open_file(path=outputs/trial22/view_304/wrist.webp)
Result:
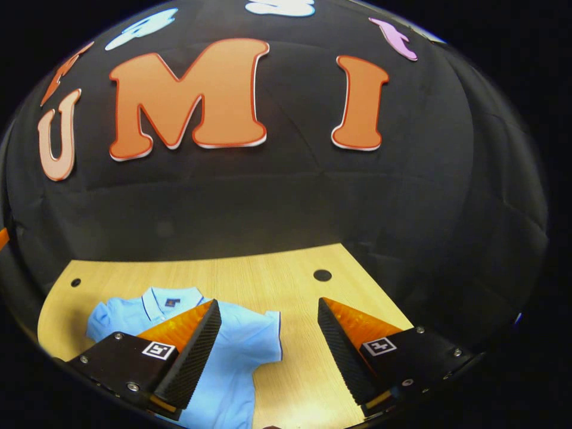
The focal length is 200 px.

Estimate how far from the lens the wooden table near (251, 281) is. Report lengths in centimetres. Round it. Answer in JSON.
{"value_cm": 46}
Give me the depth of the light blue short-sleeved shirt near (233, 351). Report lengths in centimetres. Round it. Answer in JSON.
{"value_cm": 26}
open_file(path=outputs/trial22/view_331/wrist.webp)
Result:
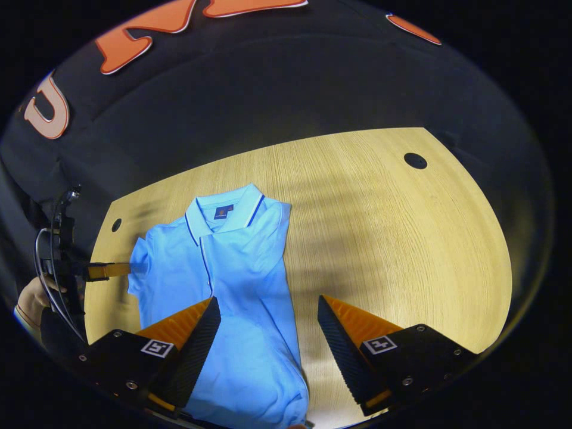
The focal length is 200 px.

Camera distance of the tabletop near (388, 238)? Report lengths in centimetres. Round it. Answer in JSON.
{"value_cm": 26}
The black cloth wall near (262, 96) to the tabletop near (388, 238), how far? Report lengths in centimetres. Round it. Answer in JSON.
{"value_cm": 35}
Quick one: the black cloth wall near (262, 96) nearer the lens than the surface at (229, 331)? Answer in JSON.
{"value": false}
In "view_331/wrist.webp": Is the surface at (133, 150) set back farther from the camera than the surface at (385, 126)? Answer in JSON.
{"value": false}
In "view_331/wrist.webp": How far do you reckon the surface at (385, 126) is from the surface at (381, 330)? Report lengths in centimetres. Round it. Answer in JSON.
{"value_cm": 51}
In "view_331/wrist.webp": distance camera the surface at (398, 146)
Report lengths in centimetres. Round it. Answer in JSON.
{"value_cm": 37}
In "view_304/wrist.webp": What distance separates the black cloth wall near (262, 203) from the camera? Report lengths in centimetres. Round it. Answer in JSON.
{"value_cm": 47}
